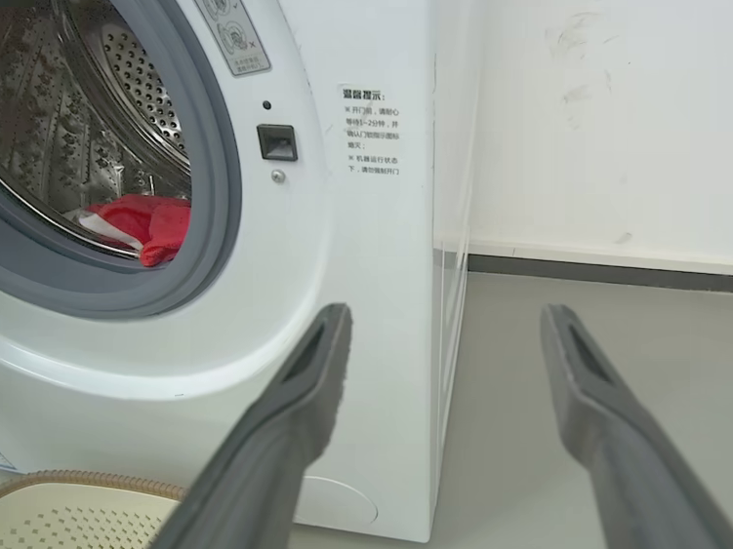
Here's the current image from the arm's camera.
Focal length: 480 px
**Question:** Depth estimate for the spot at pixel column 96, row 442, please.
**Answer:** About 55.9 cm

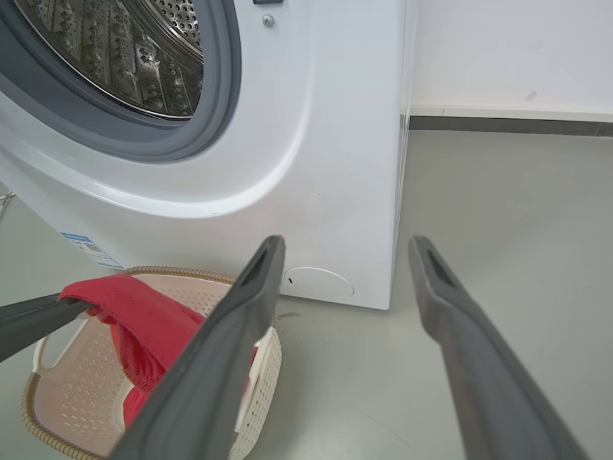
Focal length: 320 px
**Question:** Depth estimate for the spot at pixel column 599, row 149, please.
**Answer:** About 70.7 cm

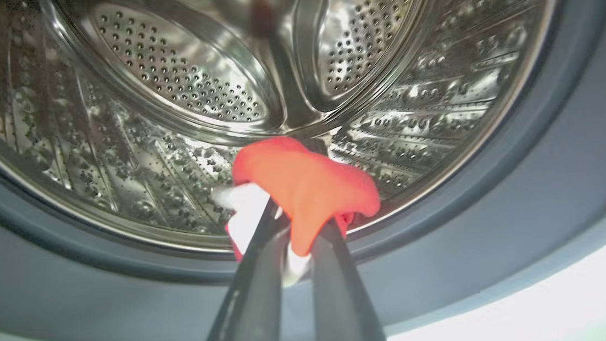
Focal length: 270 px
**Question:** Depth estimate for the spot at pixel column 457, row 250, please.
**Answer:** About 19.9 cm

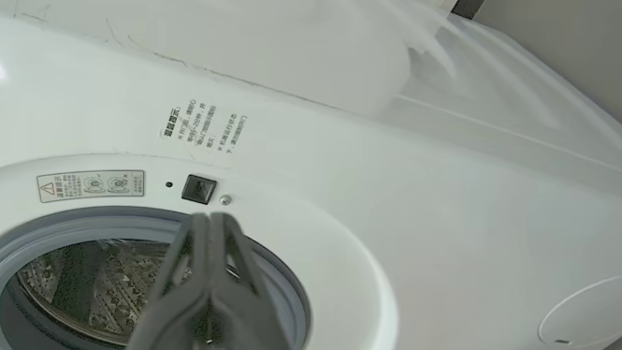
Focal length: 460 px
**Question:** Depth estimate for the spot at pixel column 298, row 230, please.
**Answer:** About 38.2 cm

